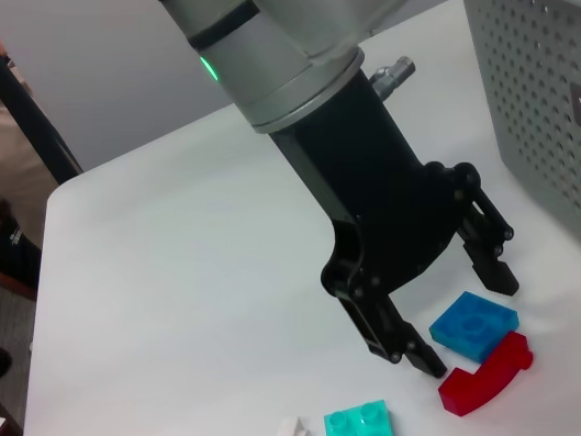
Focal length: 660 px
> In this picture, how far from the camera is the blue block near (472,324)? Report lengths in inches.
About 13.6 inches from the camera.
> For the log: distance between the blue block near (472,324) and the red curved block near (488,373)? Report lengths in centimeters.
About 3.4 centimeters.
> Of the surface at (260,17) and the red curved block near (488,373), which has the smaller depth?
The surface at (260,17) is closest.
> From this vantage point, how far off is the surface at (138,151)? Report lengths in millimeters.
The depth is 698 millimeters.
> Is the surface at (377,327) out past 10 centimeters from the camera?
Yes.
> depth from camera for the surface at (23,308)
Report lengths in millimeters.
2077 millimeters, roughly.
